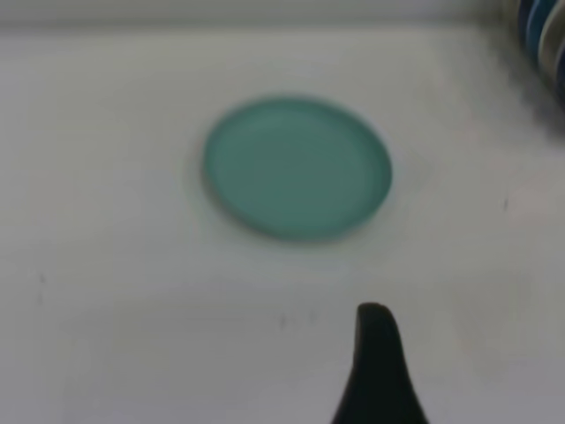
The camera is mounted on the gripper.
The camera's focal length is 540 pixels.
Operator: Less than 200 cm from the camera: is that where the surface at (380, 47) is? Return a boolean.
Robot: True
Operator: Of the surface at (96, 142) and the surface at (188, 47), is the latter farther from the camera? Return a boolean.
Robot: True
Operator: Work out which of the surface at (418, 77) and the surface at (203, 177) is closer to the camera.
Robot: The surface at (203, 177).
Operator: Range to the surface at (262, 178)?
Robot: 55.7 cm.
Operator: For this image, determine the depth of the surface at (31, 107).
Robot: 57.8 cm.
